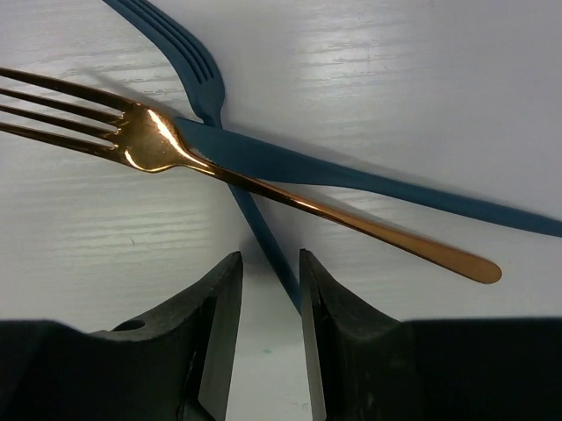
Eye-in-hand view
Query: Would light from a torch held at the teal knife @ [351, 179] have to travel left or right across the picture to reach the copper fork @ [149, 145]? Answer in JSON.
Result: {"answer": "left"}
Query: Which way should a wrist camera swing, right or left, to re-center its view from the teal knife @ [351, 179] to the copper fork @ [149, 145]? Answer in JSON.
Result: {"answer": "left"}
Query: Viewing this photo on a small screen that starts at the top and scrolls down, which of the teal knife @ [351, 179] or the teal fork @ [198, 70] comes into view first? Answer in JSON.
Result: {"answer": "the teal fork"}
